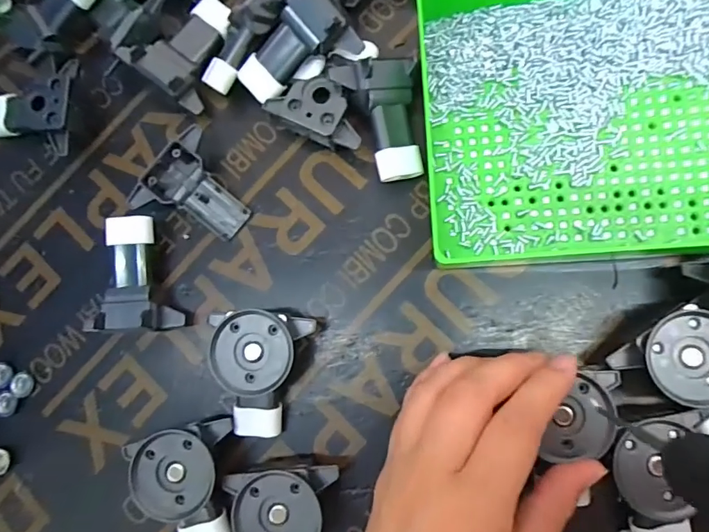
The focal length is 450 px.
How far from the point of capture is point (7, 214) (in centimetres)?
28.2

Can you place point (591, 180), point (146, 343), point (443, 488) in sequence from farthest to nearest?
1. point (146, 343)
2. point (591, 180)
3. point (443, 488)

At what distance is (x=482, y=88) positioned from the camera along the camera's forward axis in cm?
24.4

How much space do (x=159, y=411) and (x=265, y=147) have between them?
163 mm

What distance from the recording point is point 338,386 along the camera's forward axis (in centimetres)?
24.5

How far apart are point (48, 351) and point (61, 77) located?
0.529 ft

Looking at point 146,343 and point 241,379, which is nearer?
point 241,379

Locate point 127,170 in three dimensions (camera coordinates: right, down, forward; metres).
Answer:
(-0.140, -0.059, 0.277)

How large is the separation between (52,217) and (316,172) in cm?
16.6

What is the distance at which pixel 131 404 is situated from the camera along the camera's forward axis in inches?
10.03

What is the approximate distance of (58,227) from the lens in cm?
27.7

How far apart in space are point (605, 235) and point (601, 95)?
0.074 m

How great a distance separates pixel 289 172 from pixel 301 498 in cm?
17.4

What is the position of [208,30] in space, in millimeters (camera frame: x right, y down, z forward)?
(-87, -141, 268)

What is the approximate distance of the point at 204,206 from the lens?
26.0 cm

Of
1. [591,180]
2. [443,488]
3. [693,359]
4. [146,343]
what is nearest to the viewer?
[443,488]

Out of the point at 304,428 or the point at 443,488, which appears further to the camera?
the point at 304,428

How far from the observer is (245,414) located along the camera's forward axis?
236 mm

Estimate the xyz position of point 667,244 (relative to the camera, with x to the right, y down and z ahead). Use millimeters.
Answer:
(156, -11, 225)

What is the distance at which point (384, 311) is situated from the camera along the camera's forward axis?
24.9cm

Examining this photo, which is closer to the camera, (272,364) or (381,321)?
(272,364)

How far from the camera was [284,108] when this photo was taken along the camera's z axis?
243 millimetres

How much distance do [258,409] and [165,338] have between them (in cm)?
7.1
